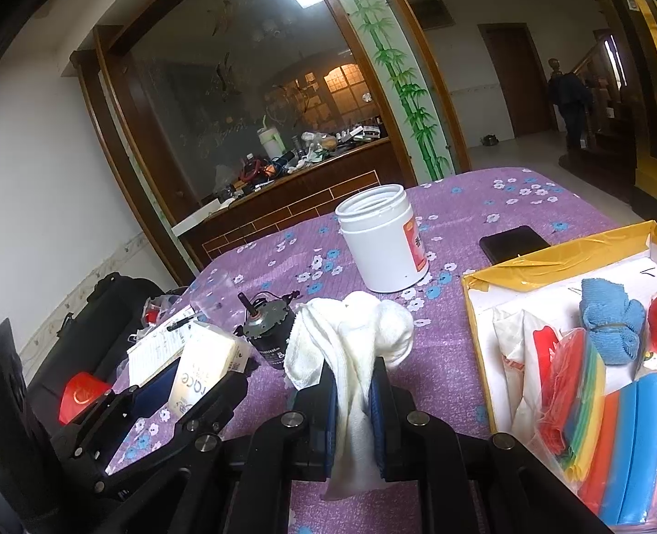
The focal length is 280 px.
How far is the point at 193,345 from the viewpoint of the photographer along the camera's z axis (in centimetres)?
15.8

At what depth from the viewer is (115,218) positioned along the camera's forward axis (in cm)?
146.6

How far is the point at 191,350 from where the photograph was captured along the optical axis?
0.516ft

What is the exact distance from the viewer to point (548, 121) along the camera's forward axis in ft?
10.178

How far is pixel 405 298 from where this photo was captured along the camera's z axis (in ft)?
0.996

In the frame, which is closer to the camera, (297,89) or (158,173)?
(297,89)

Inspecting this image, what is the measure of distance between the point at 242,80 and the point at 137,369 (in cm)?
131.1

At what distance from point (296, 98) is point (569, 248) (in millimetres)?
1291

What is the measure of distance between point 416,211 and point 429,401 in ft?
1.238

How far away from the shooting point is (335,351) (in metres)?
0.106

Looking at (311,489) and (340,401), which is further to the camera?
(311,489)

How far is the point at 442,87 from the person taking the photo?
90.2 cm

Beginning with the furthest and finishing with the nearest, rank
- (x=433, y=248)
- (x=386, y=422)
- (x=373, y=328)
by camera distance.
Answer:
(x=433, y=248) → (x=373, y=328) → (x=386, y=422)

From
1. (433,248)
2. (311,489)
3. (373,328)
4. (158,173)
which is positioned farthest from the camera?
(158,173)

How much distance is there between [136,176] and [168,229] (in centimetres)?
42.3

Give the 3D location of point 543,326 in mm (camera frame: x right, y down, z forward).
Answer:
(129, 33, 131)

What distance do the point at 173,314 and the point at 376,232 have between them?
0.515 m

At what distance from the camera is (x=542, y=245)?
0.256m

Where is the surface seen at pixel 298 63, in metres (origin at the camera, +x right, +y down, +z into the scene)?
(-0.155, -0.940, 1.049)

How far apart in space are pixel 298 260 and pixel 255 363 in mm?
231

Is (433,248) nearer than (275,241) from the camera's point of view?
Yes

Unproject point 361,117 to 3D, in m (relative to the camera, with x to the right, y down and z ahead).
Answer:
(0.134, -0.670, 1.130)

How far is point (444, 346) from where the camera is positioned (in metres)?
0.215
